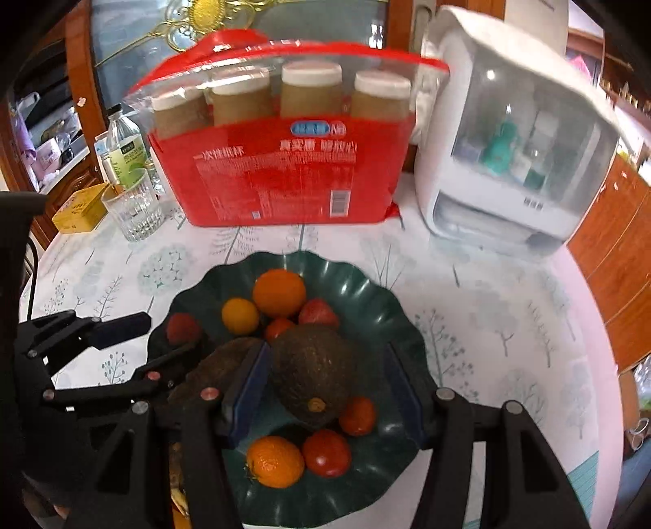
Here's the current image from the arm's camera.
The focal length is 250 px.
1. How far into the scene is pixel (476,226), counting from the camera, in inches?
11.2 inches
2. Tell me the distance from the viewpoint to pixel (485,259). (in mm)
286 millimeters
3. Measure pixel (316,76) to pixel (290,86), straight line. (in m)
0.024 meters
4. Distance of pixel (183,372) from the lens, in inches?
4.7 inches
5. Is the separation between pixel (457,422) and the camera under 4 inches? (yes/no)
yes
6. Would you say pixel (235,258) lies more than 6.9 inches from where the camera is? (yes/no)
yes
